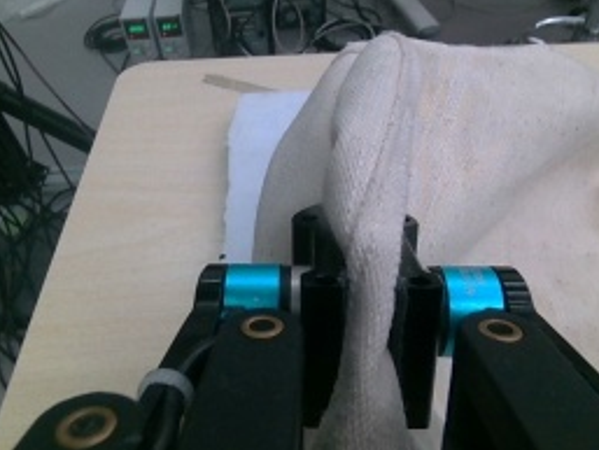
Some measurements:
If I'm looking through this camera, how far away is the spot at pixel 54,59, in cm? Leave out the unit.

162.1

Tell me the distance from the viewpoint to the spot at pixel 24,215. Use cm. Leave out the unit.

108.9

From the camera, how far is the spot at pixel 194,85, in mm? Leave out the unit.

379

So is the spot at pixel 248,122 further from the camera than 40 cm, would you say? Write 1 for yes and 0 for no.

0

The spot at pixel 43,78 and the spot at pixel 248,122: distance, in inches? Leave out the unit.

59.1

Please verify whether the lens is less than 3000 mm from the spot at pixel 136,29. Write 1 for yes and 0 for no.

1

